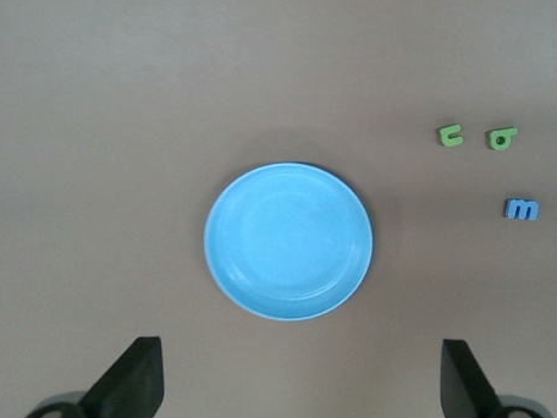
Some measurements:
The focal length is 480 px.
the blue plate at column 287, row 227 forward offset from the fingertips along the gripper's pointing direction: 16.4 inches.
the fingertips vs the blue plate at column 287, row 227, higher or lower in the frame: Lower.
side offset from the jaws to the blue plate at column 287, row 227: Left 1.7 inches.
